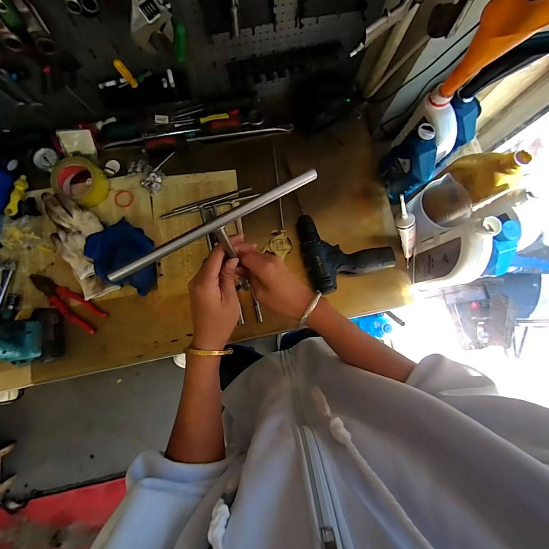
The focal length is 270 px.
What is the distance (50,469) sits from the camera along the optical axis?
127.6cm

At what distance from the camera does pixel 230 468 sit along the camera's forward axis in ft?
1.04

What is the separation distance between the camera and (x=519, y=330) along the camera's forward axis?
1541 mm

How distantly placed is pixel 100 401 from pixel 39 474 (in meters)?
0.40

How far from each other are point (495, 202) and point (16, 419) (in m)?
1.99

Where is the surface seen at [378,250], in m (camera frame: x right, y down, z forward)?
(0.232, -0.054, 0.617)

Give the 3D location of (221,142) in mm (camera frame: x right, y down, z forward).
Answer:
(-134, -335, 693)

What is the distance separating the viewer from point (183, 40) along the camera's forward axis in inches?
19.25

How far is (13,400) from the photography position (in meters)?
1.28

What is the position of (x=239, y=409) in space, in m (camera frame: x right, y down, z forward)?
(-0.062, 0.238, 0.481)

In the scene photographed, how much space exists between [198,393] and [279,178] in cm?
53.0

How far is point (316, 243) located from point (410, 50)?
456 mm

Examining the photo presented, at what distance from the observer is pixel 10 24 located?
1.342 feet

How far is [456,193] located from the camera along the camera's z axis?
0.63 meters

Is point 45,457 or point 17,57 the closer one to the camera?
point 17,57

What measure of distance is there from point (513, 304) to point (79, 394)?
2.25m

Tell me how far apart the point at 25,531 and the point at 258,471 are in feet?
5.77

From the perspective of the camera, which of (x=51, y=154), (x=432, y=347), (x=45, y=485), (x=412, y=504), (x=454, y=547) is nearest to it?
(x=454, y=547)

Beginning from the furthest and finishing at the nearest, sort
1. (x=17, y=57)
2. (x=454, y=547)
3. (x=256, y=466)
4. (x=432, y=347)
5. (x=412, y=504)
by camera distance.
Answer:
(x=432, y=347) → (x=17, y=57) → (x=256, y=466) → (x=412, y=504) → (x=454, y=547)

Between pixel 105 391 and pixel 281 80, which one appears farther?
pixel 105 391

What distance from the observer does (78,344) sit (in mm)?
602

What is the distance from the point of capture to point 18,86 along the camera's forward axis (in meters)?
0.54
